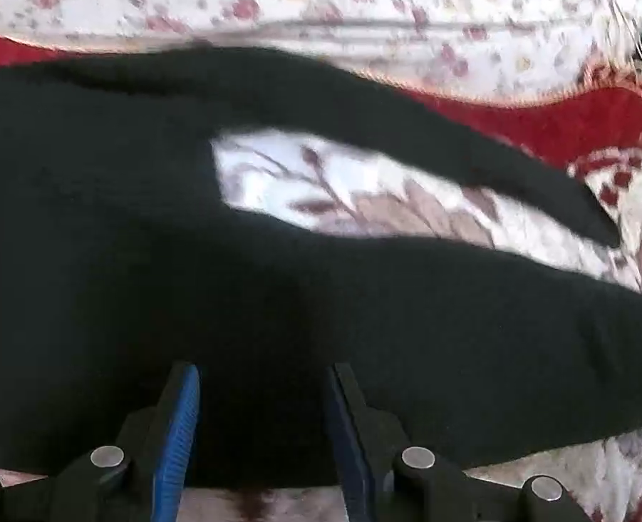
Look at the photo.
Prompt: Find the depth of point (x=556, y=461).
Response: 7.3 inches

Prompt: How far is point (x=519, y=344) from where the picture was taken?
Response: 8.1 inches

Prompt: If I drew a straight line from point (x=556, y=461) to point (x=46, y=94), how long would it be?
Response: 14.1 inches

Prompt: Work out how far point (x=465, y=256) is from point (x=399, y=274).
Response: 1.8 inches

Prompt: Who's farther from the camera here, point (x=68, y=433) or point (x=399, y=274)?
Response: Point (x=399, y=274)

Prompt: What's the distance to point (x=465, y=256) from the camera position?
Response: 8.6 inches

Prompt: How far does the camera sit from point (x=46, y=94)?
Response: 8.6 inches

